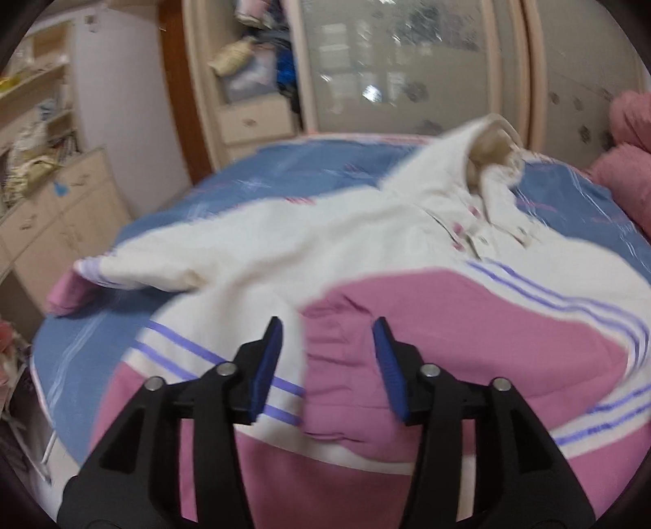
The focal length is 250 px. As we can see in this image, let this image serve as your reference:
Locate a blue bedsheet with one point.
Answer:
[285, 171]

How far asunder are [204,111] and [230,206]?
1033 mm

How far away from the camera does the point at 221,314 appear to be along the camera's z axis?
6.85 inches

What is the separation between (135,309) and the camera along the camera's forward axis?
24.2cm

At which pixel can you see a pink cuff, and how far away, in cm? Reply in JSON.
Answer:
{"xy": [346, 366], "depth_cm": 14.9}

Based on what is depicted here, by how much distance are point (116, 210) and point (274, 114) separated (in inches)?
42.09

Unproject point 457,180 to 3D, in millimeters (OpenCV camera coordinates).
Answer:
(190, -116, 317)

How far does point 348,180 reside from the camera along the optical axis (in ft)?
1.44

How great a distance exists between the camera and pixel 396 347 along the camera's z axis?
92mm

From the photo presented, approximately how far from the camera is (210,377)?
6.9cm

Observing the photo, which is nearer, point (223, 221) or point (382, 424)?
point (382, 424)

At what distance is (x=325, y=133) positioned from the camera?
0.98 m

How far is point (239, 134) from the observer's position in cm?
115.4

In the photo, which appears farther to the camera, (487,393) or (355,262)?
(355,262)

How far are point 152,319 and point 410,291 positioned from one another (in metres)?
0.27

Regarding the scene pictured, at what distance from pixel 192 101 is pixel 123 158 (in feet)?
2.30

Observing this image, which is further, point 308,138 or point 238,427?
point 308,138

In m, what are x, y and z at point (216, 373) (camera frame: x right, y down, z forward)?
(-0.037, 0.038, 0.071)

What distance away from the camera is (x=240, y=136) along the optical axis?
45.62 inches
